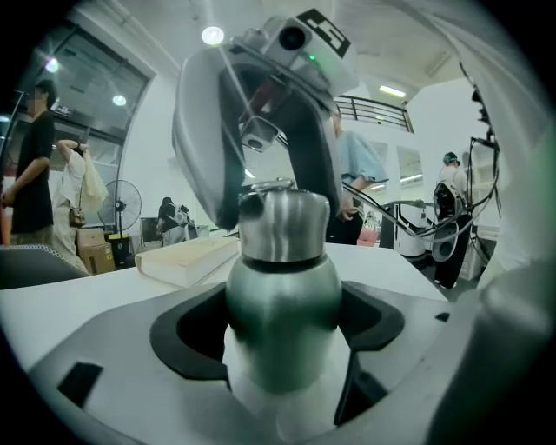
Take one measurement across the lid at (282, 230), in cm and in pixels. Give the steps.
Real size ≈ 3.9 cm
Endpoints: (281, 262), (285, 186)
Size in pixels = √((285 − 281)² + (262 − 186)²) = 76 px
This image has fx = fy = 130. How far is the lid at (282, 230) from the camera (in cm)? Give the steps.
Depth = focal length × real size / size in pixels = 130 × 3.9 / 76 = 6.7 cm
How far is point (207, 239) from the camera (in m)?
0.339
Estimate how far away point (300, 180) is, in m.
0.101
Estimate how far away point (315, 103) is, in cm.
7.3
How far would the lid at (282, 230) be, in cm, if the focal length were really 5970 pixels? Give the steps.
Depth = focal length × real size / size in pixels = 5970 × 3.9 / 76 = 306.4 cm
